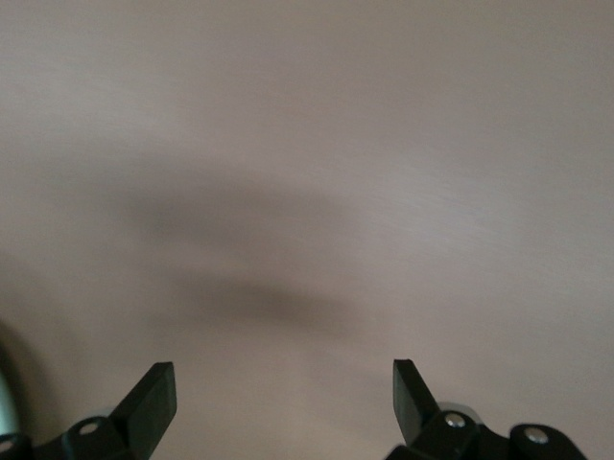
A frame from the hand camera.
- Can you tell how far the spot at (390, 293) is from the camera? Tell me briefly.
- Around 240 millimetres.
- What depth would a depth sensor at the camera report for the spot at (191, 423)? Answer in a sentence.
- The camera is 248 millimetres from the spot at (191, 423).
- How far is the spot at (285, 103) from me, looking through this camera? Answer in a sentence.
- The spot at (285, 103) sits about 235 millimetres away.
